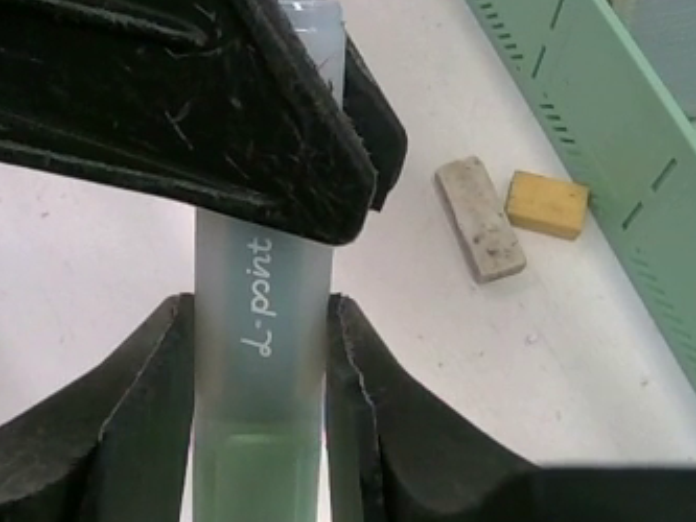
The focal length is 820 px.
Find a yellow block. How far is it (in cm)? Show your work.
Position in the image: (550, 205)
Edges: (508, 195), (583, 214)
Size in pixels = √((583 - 508)² + (214 - 195)²) = 77 px
Real size ≈ 3.2 cm
Distance from the camera = focal length · real size / size in pixels = 820 · 3.2 / 77 = 34.1 cm
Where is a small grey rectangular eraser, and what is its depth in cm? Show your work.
Position in the image: (490, 241)
Edges: (457, 162), (503, 276)
Size in pixels = √((503 - 457)² + (276 - 162)²) = 123 px
Real size ≈ 5.5 cm
Distance from the camera = focal length · real size / size in pixels = 820 · 5.5 / 123 = 36.7 cm
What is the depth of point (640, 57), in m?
0.286
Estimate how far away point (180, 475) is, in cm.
12.0
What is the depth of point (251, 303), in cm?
13.9
